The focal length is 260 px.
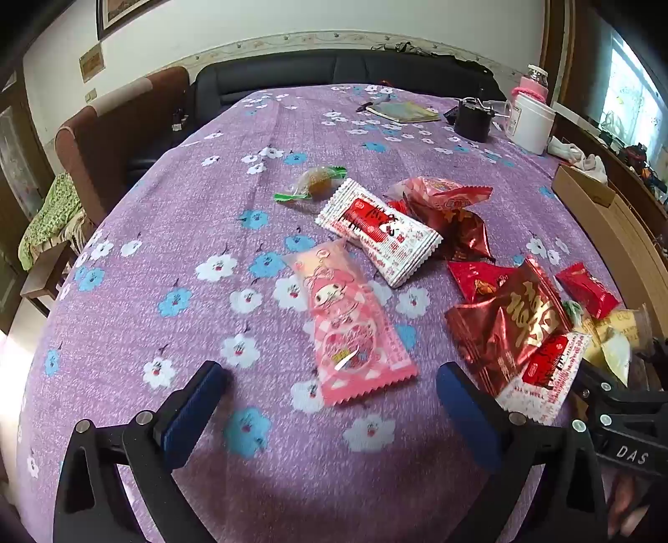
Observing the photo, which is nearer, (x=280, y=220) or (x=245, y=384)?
(x=245, y=384)

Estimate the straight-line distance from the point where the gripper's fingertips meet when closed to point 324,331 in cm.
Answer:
1.6

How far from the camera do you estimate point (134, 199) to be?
196 millimetres

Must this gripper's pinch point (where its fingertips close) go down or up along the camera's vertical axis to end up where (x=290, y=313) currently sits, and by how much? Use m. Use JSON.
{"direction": "up", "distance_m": 0.022}

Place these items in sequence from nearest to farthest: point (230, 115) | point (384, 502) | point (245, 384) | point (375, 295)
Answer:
point (384, 502) < point (245, 384) < point (375, 295) < point (230, 115)

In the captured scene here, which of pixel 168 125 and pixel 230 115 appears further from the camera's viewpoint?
pixel 168 125

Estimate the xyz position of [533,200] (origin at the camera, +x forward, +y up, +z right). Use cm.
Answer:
(20.4, 9.7, 22.5)

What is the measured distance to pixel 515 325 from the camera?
101 mm

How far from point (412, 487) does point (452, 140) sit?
15.00 inches

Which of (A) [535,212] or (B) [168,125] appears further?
(B) [168,125]

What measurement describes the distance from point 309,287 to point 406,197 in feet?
0.277

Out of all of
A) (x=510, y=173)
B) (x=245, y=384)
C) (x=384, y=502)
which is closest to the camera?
(x=384, y=502)

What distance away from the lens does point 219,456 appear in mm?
88

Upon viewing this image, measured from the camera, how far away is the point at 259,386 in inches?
4.30

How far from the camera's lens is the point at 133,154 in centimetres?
84.2

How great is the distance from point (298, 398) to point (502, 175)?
30.7cm

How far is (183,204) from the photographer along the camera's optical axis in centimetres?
18.9

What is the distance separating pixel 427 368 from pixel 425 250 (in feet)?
0.201

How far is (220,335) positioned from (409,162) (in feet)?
0.760

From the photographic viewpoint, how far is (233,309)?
133mm

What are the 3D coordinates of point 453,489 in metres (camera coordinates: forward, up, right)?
(0.077, -0.089, 0.055)

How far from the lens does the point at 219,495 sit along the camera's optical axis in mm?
76

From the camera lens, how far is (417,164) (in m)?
0.228

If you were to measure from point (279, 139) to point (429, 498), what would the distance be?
1.111 ft

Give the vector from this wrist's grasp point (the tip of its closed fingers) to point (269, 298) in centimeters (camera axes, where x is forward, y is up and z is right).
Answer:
(0.7, 2.9, -3.3)

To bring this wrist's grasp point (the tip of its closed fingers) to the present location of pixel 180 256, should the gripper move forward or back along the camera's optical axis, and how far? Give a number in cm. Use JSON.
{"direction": "forward", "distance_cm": 2.6}

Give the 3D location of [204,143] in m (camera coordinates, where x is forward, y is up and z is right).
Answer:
(0.263, 0.186, -0.161)
